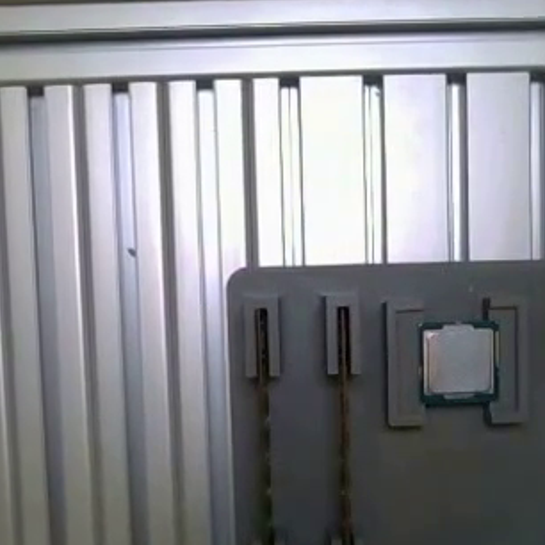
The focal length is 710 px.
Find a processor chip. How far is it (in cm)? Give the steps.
Position in the image: (456, 351)
Endpoints: (458, 323), (458, 403)
Apparent span = 403 - 323 = 80 px
Actual span: about 3.7 cm
Depth = focal length * actual span / apparent span = 710 * 3.7 / 80 = 32.8 cm
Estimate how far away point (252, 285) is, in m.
0.326
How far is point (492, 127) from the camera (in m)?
0.330
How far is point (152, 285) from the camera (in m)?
0.334
